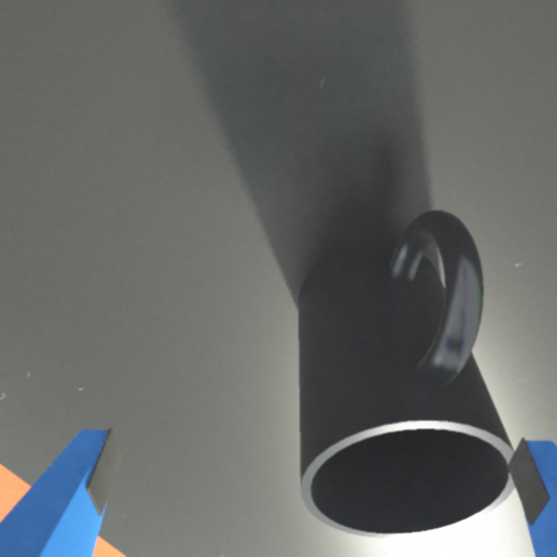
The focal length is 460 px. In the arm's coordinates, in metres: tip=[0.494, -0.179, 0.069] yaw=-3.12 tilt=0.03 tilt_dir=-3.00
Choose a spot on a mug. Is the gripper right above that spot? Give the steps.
Mug: at (392, 388)
Where the gripper would land: (306, 235)
Gap right in the picture ≈ 0.022 m
Gap up in the picture ≈ -0.003 m
Picture right, in the arm's axes = (cos(yaw), sin(yaw)) = (cos(-3.12), sin(-3.12)) = (-1.000, -0.022)
Picture up, in the arm's axes = (-sin(yaw), cos(yaw)) = (0.022, -1.000)
Move = gap right × picture right + gap up × picture up = 0.022 × (-1.000, -0.022) + (-0.003) × (0.022, -1.000) = (-0.022, 0.003) m
Goal = tip + move = (0.494, -0.179) + (-0.022, 0.003) = (0.472, -0.176) m
Length of the move = √((-0.022)² + 0.003²) = 0.022 m
Lined up (within 0.02 m)? 0.022 ≥ 0.02, so no
